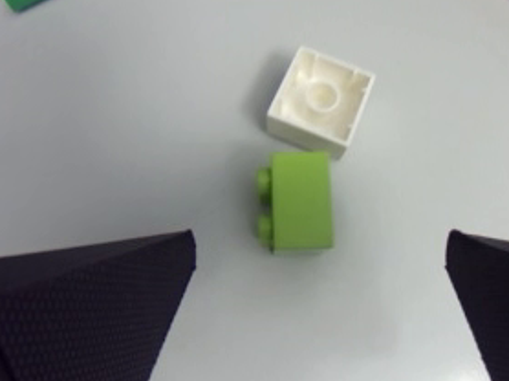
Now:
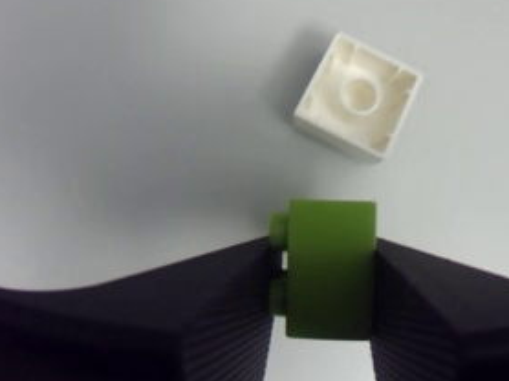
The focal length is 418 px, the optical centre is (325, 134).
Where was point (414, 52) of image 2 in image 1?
[369, 63]
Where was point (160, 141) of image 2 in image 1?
[150, 152]
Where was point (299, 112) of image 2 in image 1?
[271, 113]
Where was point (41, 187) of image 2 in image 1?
[40, 200]
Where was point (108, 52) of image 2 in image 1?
[102, 79]
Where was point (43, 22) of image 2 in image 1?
[41, 56]
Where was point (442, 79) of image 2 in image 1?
[395, 86]
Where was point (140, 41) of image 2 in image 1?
[130, 68]
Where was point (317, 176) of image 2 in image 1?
hidden
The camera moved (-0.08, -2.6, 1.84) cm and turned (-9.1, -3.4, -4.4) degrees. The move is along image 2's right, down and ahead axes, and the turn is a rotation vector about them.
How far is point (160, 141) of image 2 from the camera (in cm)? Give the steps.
Same point in image 1: (150, 152)
Lens distortion: too large to triangulate
Estimated depth ≈ 14.4 cm
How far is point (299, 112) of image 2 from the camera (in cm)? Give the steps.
Same point in image 1: (271, 113)
Lens distortion: small
Without the rotation = (271, 113) rotated by (9.1, 3.4, 4.4) degrees = (300, 42)
Shift in y = 42 - 112 = -70 px
Pixels from centre = 42 - 134 = -92 px
Depth = (focal length * move down - pixels from centre * move ahead) / shift = (418 * (-2.6) - (-92) * 1.84) / (-70) = (-1086.8 - (-169.28)) / (-70) = -917.52 / (-70) = 13.1 cm
